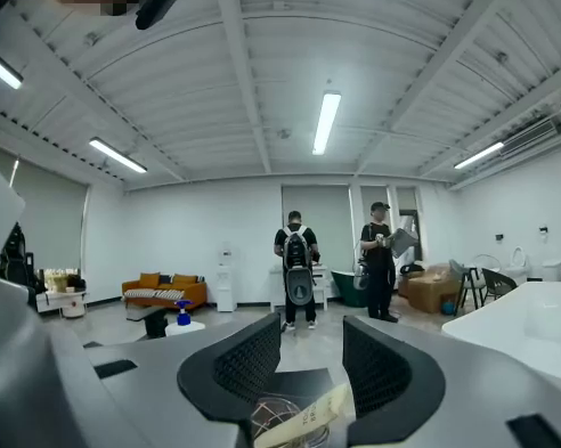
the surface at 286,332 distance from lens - 2.1 meters
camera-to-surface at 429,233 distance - 3.3 meters
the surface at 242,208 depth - 3.7 meters
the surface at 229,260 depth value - 3.5 meters
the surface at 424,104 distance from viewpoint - 1.6 meters
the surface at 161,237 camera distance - 3.7 meters
